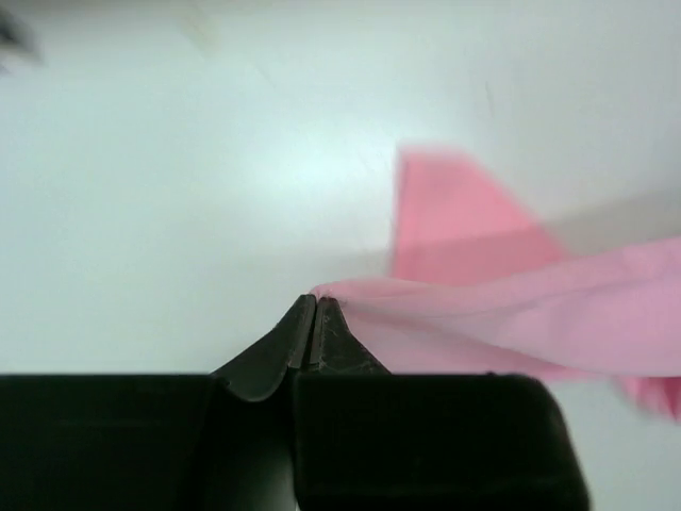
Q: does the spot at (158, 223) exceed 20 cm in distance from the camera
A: Yes.
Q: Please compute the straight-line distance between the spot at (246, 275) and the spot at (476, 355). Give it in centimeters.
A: 21.3
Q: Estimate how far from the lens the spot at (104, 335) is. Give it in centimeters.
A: 37.1
